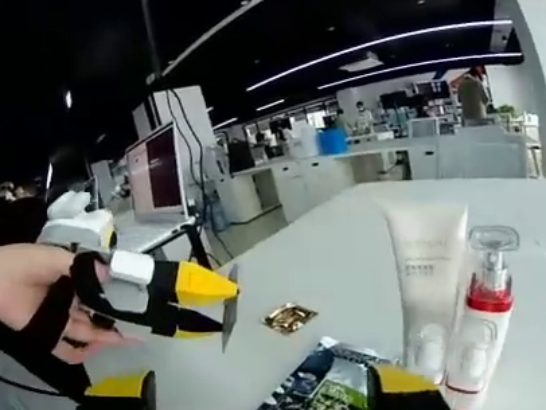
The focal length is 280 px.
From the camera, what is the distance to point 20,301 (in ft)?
0.461

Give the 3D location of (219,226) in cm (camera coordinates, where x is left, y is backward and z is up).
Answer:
(71.9, -378.8, -28.6)

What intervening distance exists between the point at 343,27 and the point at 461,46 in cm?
243.7

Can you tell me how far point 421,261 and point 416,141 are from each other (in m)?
2.662

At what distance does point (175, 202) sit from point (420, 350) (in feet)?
2.005

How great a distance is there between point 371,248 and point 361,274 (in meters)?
0.113

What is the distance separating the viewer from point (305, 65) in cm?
468.8

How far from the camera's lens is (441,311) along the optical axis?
0.172 m

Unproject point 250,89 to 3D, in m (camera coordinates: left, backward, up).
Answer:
(0.416, -5.316, 2.323)

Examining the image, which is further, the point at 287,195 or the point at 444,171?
the point at 287,195

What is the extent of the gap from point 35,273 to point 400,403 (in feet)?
0.797

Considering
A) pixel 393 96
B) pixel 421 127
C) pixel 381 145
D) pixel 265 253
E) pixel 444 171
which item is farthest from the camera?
pixel 393 96

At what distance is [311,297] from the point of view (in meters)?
0.442

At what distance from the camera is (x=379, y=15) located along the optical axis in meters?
3.119

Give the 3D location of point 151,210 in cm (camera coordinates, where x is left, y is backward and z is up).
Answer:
(34.1, -74.7, -0.8)

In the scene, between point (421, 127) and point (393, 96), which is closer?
point (421, 127)

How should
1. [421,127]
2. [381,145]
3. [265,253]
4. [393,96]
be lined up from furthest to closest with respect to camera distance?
1. [393,96]
2. [421,127]
3. [381,145]
4. [265,253]

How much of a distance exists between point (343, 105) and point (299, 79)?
993mm

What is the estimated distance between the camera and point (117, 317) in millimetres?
188

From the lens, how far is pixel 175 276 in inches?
7.68

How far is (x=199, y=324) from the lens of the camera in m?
0.234

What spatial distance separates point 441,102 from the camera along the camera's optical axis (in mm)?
3744

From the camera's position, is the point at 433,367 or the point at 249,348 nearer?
the point at 433,367
